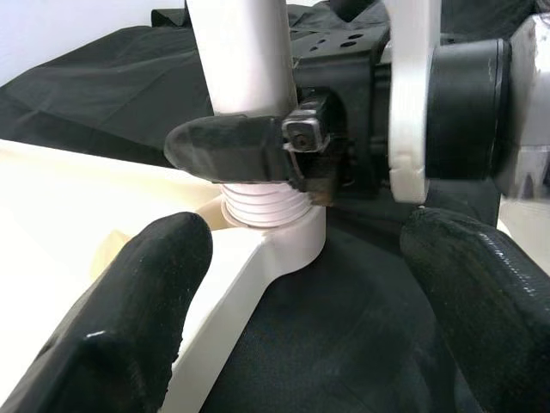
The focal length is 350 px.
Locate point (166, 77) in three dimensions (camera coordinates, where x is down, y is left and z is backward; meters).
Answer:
(-0.161, 0.138, -0.431)

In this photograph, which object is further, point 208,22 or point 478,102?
point 208,22

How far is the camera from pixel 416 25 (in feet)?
0.31

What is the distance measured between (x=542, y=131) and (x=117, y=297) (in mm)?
110

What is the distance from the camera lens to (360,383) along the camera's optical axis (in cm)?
15.0

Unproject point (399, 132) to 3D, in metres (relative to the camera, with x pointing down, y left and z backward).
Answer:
(-0.023, -0.038, -0.106)

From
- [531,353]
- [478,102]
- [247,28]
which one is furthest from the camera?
[247,28]

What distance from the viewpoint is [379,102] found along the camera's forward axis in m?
0.11

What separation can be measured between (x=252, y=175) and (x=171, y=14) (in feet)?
2.03

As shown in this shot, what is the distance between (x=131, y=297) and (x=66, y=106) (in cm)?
43.4

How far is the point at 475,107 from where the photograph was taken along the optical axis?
0.327 feet

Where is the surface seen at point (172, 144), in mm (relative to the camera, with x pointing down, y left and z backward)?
(-26, 44, -147)

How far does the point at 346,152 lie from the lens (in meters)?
0.12

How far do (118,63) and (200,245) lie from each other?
542 mm

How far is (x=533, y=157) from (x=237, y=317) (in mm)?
131

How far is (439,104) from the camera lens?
10.2 cm

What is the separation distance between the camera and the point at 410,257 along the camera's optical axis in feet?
0.32

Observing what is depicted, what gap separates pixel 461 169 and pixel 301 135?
53 millimetres

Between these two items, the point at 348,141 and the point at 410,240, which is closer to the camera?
the point at 410,240

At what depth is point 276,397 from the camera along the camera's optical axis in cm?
14.7

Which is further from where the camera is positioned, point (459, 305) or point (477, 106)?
point (477, 106)

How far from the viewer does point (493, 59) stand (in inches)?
3.93

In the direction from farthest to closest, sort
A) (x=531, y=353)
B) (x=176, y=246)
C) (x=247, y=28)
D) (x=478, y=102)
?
(x=247, y=28)
(x=478, y=102)
(x=176, y=246)
(x=531, y=353)
